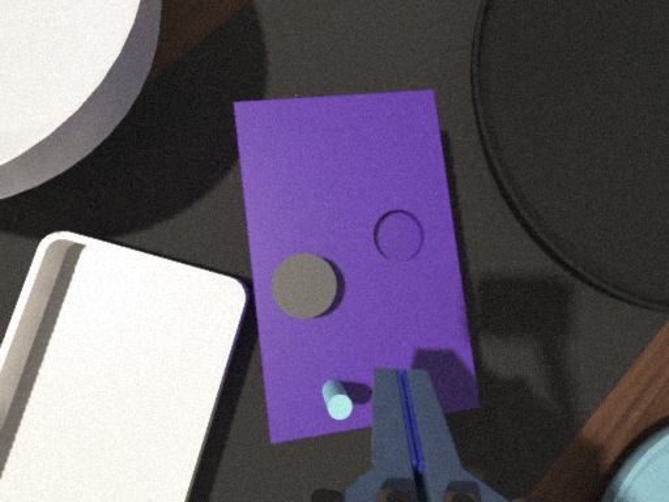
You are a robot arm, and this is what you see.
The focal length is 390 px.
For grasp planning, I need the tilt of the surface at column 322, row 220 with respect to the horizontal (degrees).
0
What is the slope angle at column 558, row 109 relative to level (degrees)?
0
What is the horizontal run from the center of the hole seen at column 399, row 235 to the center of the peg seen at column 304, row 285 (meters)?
0.05
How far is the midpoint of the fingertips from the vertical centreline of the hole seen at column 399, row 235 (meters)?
0.06
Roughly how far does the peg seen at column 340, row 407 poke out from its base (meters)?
0.02
